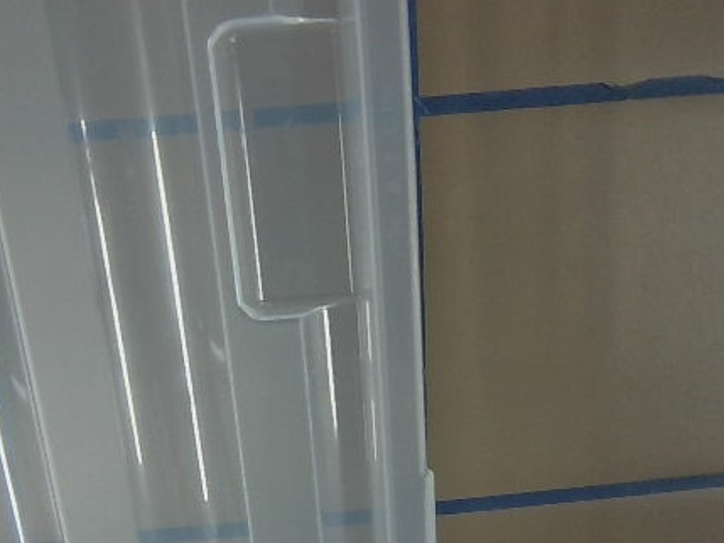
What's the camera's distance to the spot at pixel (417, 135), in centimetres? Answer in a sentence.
The camera's distance to the spot at pixel (417, 135) comes out to 42.0cm.
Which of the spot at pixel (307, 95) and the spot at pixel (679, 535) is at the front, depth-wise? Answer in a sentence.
Depth-wise, of the spot at pixel (307, 95) and the spot at pixel (679, 535), the nearer is the spot at pixel (307, 95).
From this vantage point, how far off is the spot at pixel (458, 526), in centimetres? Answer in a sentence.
In camera coordinates, the spot at pixel (458, 526) has a depth of 48.6cm.
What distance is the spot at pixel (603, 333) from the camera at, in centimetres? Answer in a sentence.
The distance between the lens and the spot at pixel (603, 333) is 46.2cm.
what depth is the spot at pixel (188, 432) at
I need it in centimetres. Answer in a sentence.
Seen from the camera, the spot at pixel (188, 432) lies at a depth of 44.7cm.
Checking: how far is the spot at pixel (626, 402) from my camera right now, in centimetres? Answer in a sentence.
The camera's distance to the spot at pixel (626, 402) comes out to 47.6cm.
